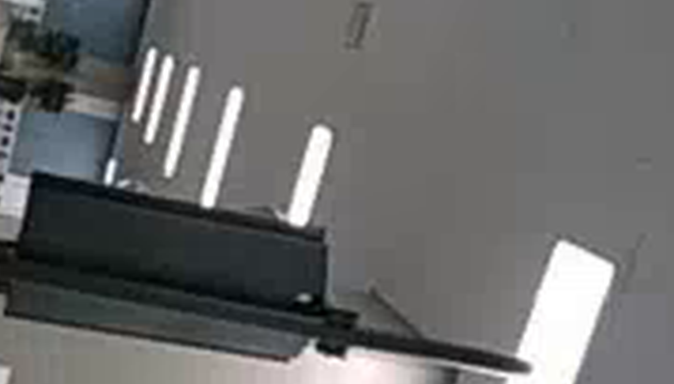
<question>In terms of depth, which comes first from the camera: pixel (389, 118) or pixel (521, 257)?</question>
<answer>pixel (521, 257)</answer>
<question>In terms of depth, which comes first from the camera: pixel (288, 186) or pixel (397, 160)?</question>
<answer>pixel (397, 160)</answer>
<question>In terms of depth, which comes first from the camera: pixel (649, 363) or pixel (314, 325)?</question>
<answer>pixel (314, 325)</answer>
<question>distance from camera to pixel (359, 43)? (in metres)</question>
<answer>4.32</answer>
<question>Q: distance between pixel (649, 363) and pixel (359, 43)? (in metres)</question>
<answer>2.58</answer>
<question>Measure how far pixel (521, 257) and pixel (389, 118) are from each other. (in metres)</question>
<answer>1.28</answer>
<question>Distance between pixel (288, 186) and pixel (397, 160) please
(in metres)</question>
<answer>1.36</answer>
